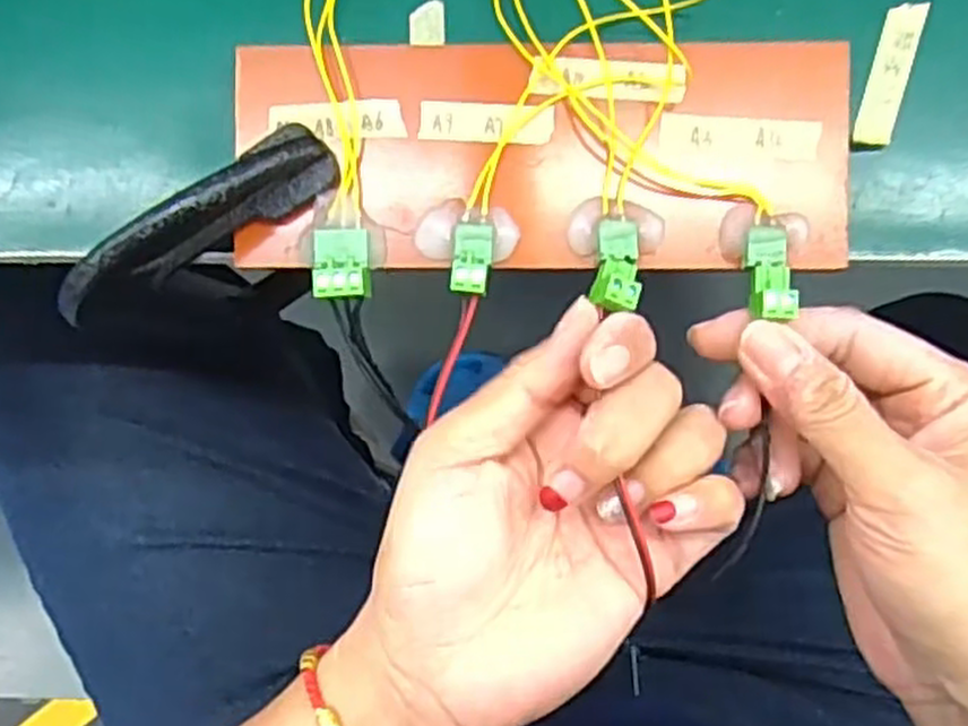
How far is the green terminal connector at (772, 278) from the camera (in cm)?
26.9
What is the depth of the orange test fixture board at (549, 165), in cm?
28.4
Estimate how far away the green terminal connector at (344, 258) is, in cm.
27.4
